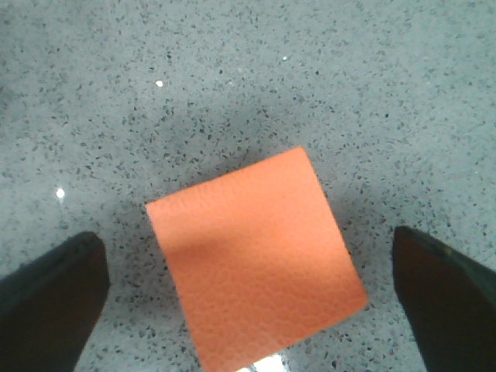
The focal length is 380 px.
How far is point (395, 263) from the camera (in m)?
0.106
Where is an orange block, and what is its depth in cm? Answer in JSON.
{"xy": [252, 244], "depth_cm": 12.6}
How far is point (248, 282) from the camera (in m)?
0.122
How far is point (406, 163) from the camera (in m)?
0.207
